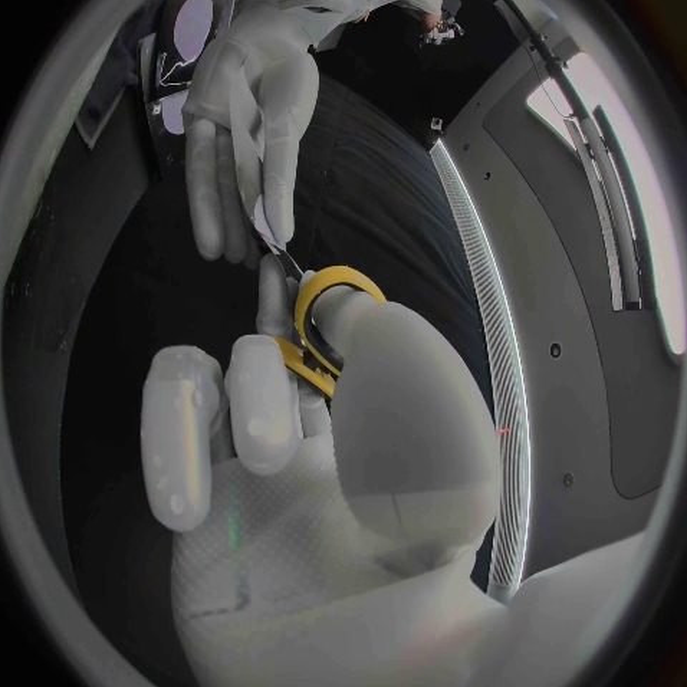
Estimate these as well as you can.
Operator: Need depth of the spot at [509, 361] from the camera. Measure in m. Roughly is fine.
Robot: 1.03 m.
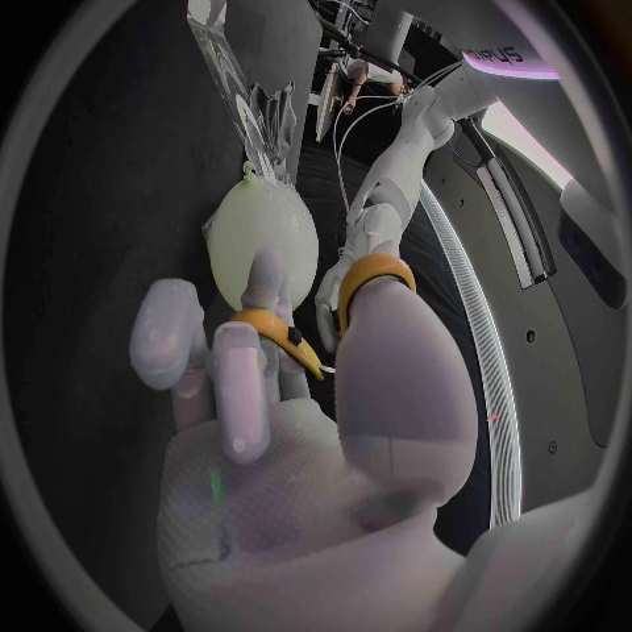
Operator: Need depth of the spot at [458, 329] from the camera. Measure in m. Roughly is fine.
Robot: 1.15 m.
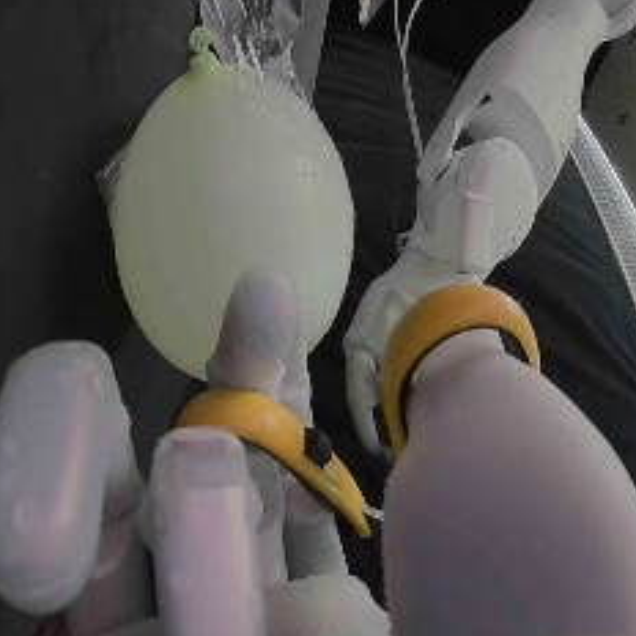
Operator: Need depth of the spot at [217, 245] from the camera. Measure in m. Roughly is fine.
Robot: 0.18 m.
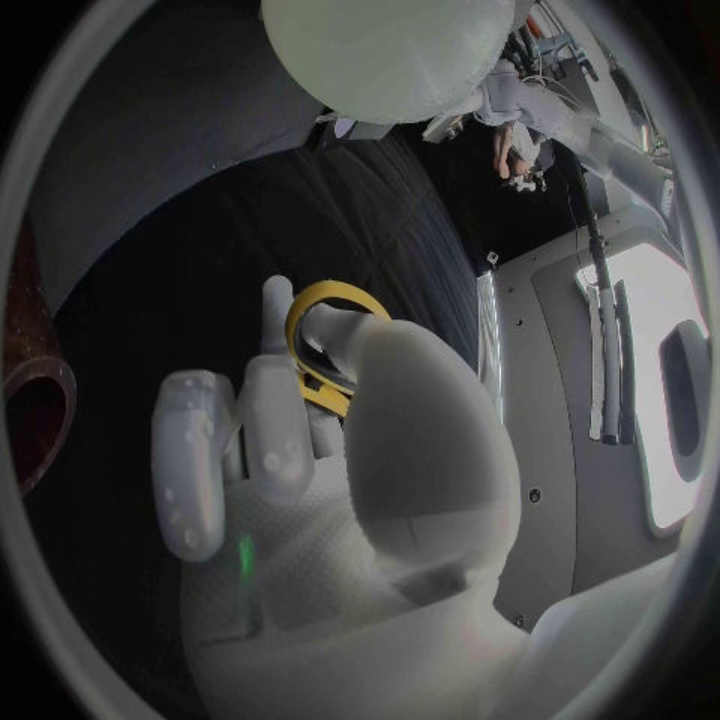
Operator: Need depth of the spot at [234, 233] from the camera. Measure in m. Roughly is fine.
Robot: 0.45 m.
